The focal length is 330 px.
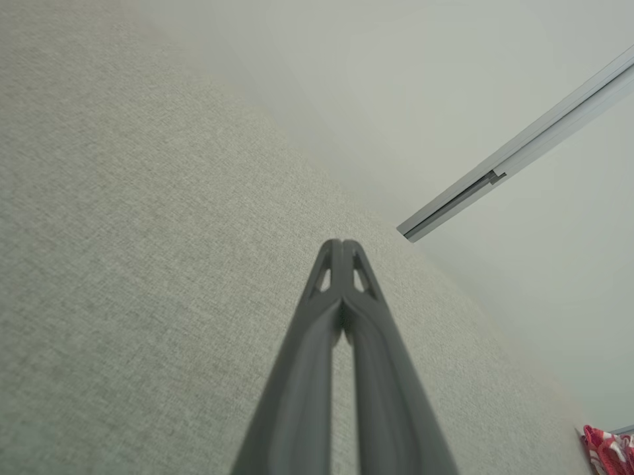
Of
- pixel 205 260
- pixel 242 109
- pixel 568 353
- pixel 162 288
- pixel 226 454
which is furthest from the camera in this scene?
pixel 568 353

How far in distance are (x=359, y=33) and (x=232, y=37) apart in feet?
0.814

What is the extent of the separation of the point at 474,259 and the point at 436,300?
18.60 inches

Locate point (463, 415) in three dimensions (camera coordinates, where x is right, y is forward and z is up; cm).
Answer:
(13.1, 27.8, -16.0)

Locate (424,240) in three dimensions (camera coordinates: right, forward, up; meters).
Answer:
(0.270, 0.784, -0.007)

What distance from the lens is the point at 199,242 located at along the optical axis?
0.217 m

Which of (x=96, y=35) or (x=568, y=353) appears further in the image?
(x=568, y=353)

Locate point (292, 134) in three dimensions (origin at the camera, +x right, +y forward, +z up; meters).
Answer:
(-0.051, 0.709, 0.227)

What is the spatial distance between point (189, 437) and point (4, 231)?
12.6 centimetres

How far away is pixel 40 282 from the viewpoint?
0.503 ft

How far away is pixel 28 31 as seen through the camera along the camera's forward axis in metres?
0.236

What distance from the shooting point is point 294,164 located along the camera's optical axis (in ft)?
1.197

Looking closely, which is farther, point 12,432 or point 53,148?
point 53,148

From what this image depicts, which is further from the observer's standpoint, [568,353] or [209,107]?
[568,353]

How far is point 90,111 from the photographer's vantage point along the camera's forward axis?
22.5 centimetres

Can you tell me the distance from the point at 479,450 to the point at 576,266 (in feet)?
2.248

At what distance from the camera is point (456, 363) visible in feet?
1.053

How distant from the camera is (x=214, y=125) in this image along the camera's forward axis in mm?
309

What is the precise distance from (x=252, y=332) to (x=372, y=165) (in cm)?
57.3

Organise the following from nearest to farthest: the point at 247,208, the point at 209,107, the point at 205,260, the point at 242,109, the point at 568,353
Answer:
the point at 205,260
the point at 247,208
the point at 209,107
the point at 242,109
the point at 568,353

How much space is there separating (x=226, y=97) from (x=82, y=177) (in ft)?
0.709

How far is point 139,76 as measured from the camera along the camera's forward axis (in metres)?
0.283

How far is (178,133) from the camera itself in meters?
0.268
